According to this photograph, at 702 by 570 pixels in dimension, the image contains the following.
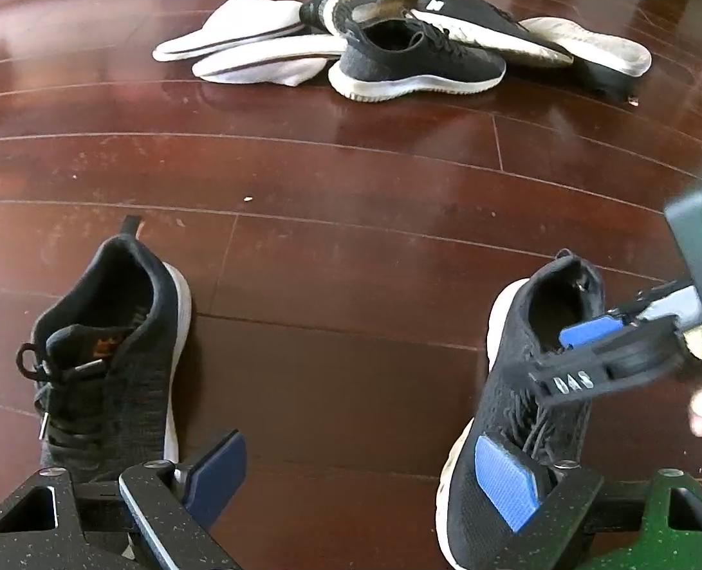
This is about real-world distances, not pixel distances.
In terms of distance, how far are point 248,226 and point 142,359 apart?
18.9 cm

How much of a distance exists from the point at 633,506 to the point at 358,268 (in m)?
0.38

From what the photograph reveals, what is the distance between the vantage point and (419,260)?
0.46m

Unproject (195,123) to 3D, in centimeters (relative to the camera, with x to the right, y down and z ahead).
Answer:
(-18.9, -19.9, 55.2)

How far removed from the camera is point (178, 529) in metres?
0.07

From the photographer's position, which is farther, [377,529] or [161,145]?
[161,145]

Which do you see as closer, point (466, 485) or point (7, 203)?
point (466, 485)

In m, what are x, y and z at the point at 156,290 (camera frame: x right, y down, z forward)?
(-0.146, 0.002, 0.345)

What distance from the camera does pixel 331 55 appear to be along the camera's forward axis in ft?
1.91

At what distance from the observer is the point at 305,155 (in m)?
0.53

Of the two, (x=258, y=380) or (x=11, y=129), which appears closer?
(x=258, y=380)

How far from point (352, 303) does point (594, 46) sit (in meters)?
0.53

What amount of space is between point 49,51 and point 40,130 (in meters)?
0.26

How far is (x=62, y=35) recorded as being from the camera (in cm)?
70.1

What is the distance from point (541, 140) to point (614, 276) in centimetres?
21.1

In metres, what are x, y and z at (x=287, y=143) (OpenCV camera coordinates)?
(-0.073, -0.163, 0.537)

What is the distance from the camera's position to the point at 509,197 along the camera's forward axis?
512mm

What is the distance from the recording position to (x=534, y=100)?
62.4 centimetres

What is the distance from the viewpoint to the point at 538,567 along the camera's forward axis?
5.9 cm

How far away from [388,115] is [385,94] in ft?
0.10

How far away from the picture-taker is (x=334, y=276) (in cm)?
44.3
